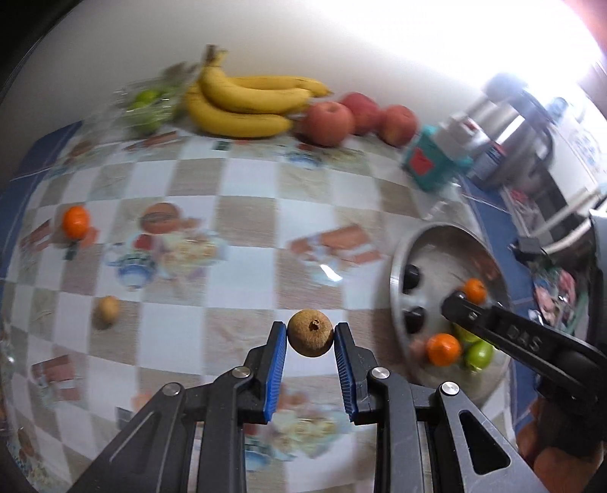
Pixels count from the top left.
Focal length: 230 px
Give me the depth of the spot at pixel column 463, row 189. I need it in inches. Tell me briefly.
Maybe 14.6 inches.
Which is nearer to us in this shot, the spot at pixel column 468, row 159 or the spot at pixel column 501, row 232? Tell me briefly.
It looks like the spot at pixel column 468, row 159 is nearer.
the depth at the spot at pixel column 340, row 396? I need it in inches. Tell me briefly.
Roughly 7.4 inches.
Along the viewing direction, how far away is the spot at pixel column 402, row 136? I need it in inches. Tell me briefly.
Somewhere near 13.1 inches.
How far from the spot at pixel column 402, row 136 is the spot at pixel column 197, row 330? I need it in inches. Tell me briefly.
I'd say 16.2 inches.
